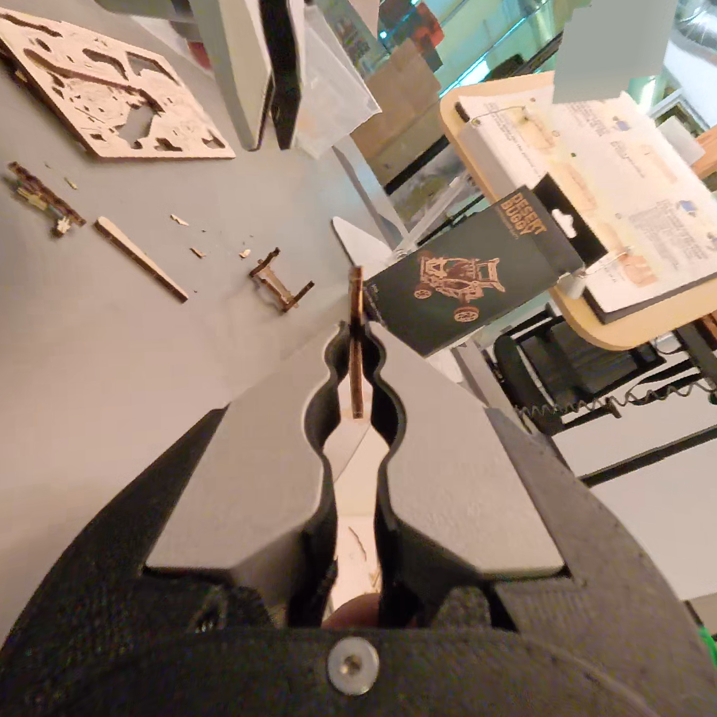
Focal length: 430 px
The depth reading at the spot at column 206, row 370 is 213 mm.
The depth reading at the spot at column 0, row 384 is 137 mm.
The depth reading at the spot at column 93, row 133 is 231 mm.
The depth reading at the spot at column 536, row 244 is 377 mm.
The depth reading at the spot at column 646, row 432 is 3792 mm.
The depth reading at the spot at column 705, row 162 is 2355 mm.
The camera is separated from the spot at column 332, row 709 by 45 mm.
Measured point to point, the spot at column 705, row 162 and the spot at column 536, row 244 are 2785 mm apart.
